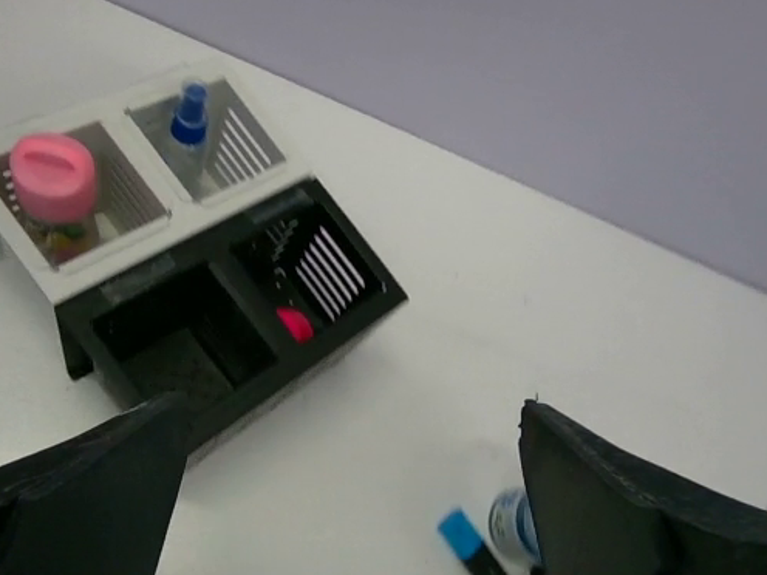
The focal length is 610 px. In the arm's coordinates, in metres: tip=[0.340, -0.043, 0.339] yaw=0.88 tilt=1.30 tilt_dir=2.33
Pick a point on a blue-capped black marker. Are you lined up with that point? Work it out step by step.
Blue-capped black marker: pixel (456, 529)
Spot straight below the gripper: (182, 529)
Error right in the image ≈ 0.213 m
Error up in the image ≈ 0.009 m
Image right, in the arm's axes = (cos(yaw), sin(yaw)) = (cos(0.88), sin(0.88)) = (0.637, 0.771)
Image up, in the arm's axes = (-sin(yaw), cos(yaw)) = (-0.771, 0.637)
Move = error right × image right + error up × image up = 0.213 × (0.637, 0.771) + 0.009 × (-0.771, 0.637) = (0.129, 0.170) m
Goal = tip + move = (0.340, -0.043) + (0.129, 0.170) = (0.469, 0.127) m
Distance to move = √(0.129² + 0.170²) = 0.213 m
Lined up (within 0.02 m)? 0.213 ≥ 0.02, so no
